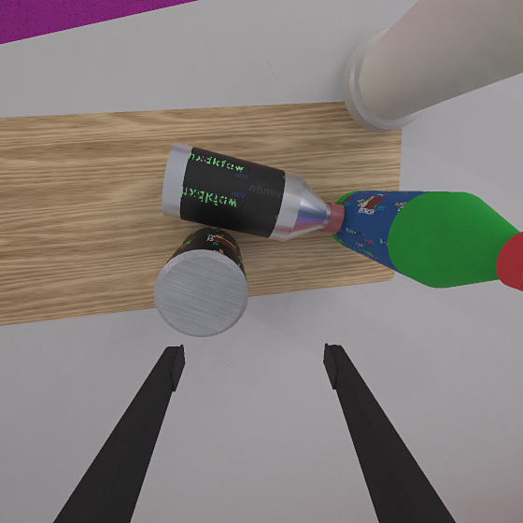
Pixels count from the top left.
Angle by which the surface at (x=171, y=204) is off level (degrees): 37
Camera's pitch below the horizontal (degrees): 74
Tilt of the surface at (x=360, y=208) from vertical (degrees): 0
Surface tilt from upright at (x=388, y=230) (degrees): 0
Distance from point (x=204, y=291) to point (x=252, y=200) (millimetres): 90
